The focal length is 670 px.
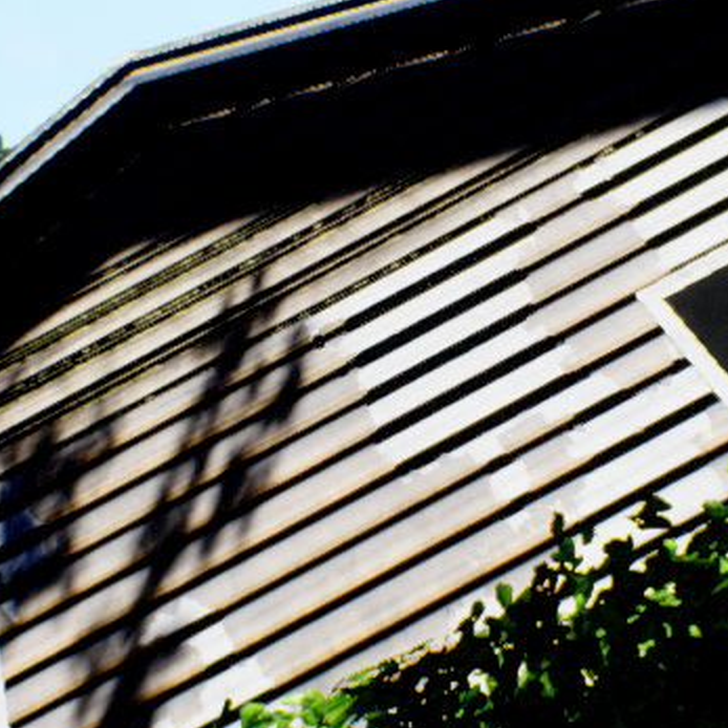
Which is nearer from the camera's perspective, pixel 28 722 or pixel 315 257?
pixel 28 722

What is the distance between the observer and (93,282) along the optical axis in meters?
4.75

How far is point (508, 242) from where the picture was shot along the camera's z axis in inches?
157

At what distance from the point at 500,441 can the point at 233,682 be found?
70.3 inches

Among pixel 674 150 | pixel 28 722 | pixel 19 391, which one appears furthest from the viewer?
pixel 19 391

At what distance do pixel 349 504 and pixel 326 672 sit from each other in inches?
31.8

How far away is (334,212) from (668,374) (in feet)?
7.55

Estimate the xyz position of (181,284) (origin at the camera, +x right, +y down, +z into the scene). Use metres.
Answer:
(-1.21, -0.53, 4.53)

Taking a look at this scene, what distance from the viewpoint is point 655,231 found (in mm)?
3762

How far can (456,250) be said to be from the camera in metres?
4.07

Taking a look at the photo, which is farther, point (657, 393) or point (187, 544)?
point (187, 544)

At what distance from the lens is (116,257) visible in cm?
479

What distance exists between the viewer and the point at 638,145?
4.04 metres

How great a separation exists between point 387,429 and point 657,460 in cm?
139

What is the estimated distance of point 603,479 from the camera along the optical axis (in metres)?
3.28

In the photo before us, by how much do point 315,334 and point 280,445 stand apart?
71 centimetres

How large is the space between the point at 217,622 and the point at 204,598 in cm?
14

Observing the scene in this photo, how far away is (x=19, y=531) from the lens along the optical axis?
4.05 metres

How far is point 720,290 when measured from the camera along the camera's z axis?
19.4 feet

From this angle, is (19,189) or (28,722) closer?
(28,722)

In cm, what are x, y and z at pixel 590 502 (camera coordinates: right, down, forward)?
(111, 68, 325)

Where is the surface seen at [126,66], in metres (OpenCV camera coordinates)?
(-1.65, -2.08, 4.72)

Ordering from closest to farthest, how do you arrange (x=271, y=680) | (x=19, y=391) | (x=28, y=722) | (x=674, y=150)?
(x=271, y=680) < (x=28, y=722) < (x=674, y=150) < (x=19, y=391)
